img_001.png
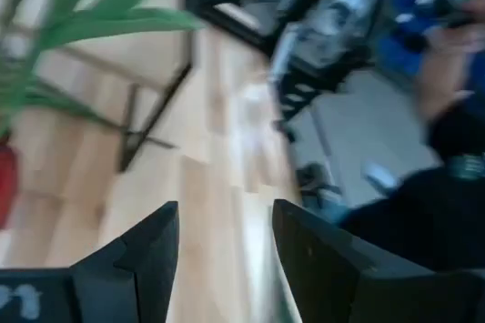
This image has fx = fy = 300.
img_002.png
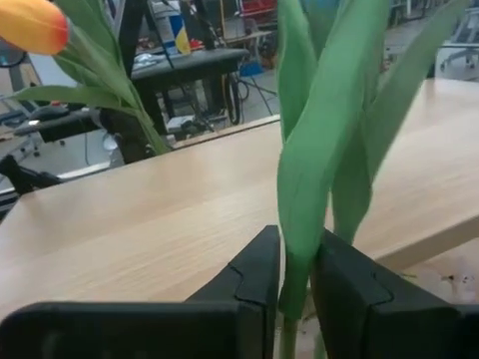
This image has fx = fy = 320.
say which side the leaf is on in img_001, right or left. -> left
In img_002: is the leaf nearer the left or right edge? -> right
